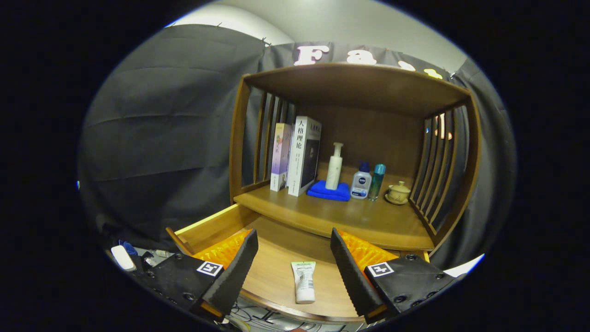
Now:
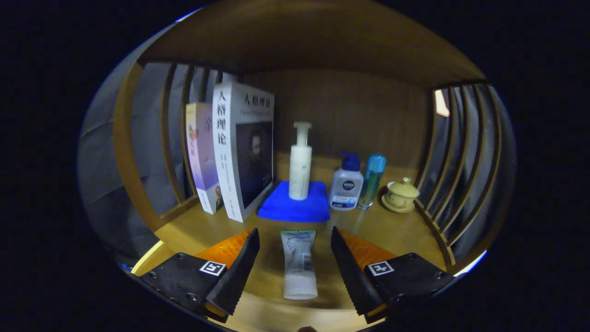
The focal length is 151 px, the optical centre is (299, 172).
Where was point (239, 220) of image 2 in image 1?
[296, 195]
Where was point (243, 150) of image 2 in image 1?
[306, 154]
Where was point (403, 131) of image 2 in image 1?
[402, 150]
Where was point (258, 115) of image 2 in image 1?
[314, 136]
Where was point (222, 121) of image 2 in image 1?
[300, 136]
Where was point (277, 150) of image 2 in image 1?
[319, 160]
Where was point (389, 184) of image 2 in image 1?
[390, 186]
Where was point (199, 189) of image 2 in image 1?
[273, 173]
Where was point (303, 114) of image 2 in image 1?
[339, 137]
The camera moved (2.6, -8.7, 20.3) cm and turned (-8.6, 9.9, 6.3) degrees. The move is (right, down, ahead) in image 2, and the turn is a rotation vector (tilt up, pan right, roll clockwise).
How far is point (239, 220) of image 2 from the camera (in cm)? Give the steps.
Same point in image 1: (296, 195)
Lens distortion: too large to triangulate
Depth: about 25.3 cm
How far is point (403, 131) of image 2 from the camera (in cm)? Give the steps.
Same point in image 1: (402, 150)
Lens distortion: too large to triangulate
Depth: about 29.7 cm
